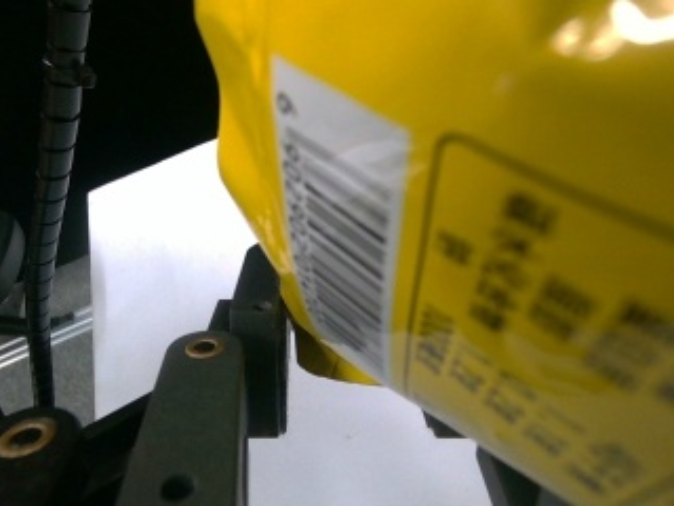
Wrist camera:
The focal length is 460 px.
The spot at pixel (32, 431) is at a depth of 61 mm.
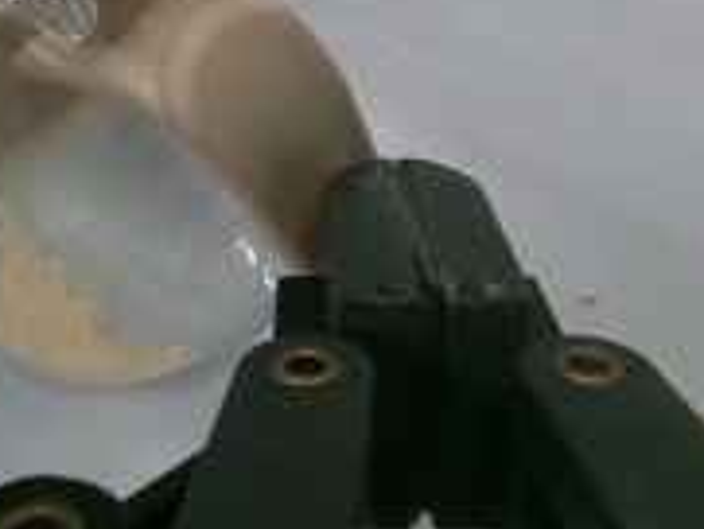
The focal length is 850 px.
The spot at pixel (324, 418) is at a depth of 65 mm.
